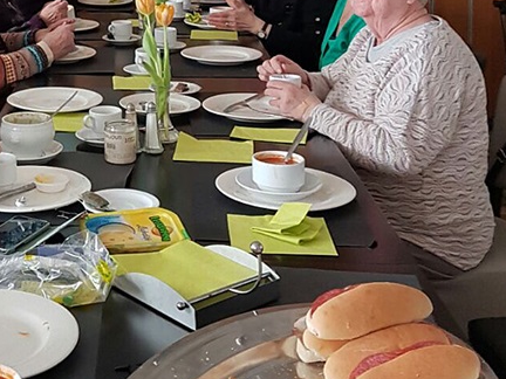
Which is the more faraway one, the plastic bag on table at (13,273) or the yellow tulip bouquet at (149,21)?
the yellow tulip bouquet
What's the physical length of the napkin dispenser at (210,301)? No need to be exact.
~0.2 meters
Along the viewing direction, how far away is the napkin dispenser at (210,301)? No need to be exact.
~1.8 meters
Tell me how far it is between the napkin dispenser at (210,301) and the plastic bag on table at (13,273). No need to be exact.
~0.3 meters
